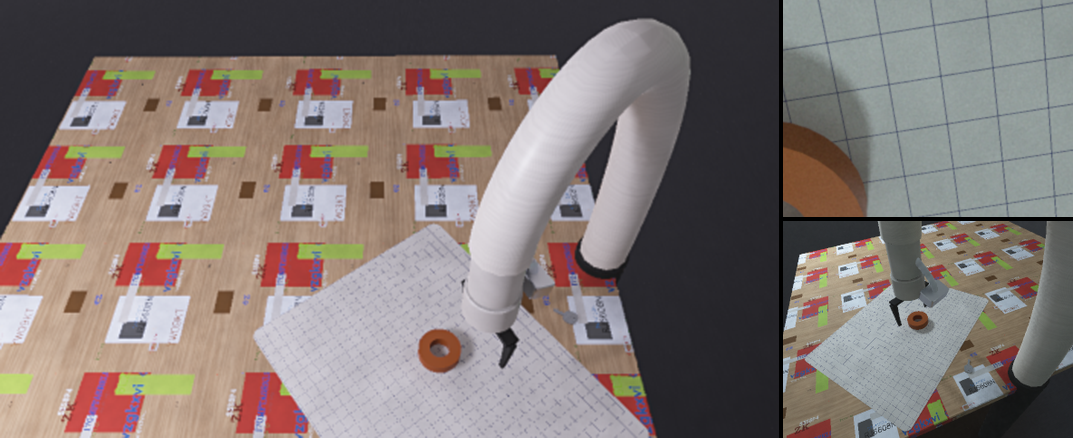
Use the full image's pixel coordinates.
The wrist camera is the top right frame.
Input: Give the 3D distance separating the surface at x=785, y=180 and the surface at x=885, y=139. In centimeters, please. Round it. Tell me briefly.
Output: roughly 4cm
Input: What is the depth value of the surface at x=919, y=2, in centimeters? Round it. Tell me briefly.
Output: 18cm from the camera.
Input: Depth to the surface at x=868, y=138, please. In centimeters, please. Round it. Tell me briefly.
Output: That's 19cm.
